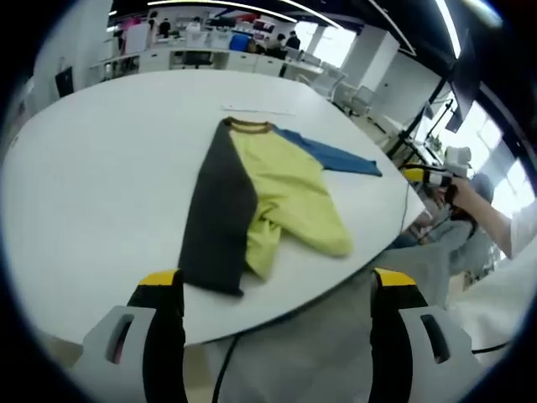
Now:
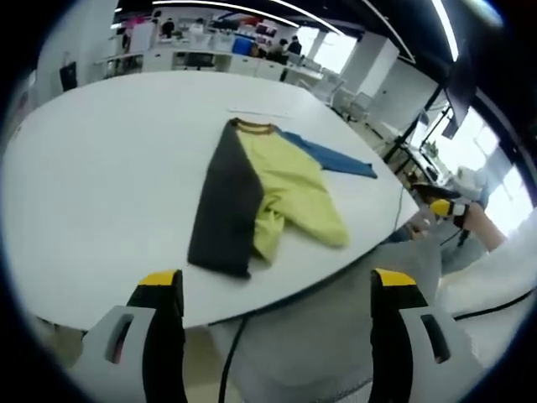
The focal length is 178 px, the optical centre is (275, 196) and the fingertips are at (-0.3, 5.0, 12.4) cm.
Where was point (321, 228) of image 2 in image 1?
[322, 238]
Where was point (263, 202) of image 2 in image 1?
[256, 211]
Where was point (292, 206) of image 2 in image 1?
[290, 215]
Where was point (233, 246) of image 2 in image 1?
[224, 261]
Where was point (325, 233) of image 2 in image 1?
[327, 243]
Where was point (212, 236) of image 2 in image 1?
[202, 250]
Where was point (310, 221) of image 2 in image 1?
[310, 229]
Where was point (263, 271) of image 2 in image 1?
[257, 287]
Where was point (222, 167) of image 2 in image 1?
[214, 170]
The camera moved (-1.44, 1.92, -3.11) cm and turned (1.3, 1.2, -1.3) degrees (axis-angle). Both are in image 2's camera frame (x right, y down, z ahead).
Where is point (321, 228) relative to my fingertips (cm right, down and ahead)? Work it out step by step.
Same point in image 1: (322, 238)
Lens distortion: small
With the camera's turn undone = (322, 238) rotated by (-1.3, -1.2, 1.3) degrees = (317, 243)
Parallax in y = 243 − 228 = 15 px
Pixels from centre = 243 − 196 = 47 px
Depth = (focal length × move down − pixels from centre × move ahead) ÷ parallax = (178 × 1.92 − 47 × (-3.11)) ÷ 15 = (341.76 − (-146.17)) ÷ 15 = 487.93 ÷ 15 = 32.5 cm
Right of the camera ≈ 8.7 cm
Down from the camera ≈ 6.0 cm
Offset = (right, down, depth) − fingertips = (8.7, 6.0, 32.5) − (-0.3, 5.0, 12.4) = (9.0, 1.0, 20.1) cm
Is that point where the fingertips would close? no
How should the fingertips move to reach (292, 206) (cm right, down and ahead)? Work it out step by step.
Same point in image 1: (290, 215)
Lens distortion: small
With the camera's turn undone = (290, 215) rotated by (-1.3, -1.2, 1.3) degrees = (286, 219)
Parallax in y = 219 − 206 = 13 px
Pixels from centre = 219 − 196 = 23 px
Depth = (focal length × move down − pixels from centre × move ahead) ÷ parallax = (178 × 1.92 − 23 × (-3.11)) ÷ 13 = (341.76 − (-71.53)) ÷ 13 = 413.29 ÷ 13 = 31.8 cm
Right of the camera = (x − centre x) × depth ÷ focal length = (292 − 275) × 31.8 ÷ 178 = 3.0 cm
Down from the camera = (y − centre y) × depth ÷ focal length = (206 − 196) × 31.8 ÷ 178 = 1.8 cm
Offset = (right, down, depth) − fingertips = (3.0, 1.8, 31.8) − (-0.3, 5.0, 12.4) = (3.3, -3.2, 19.4) cm
Is that point where the fingertips would close? no
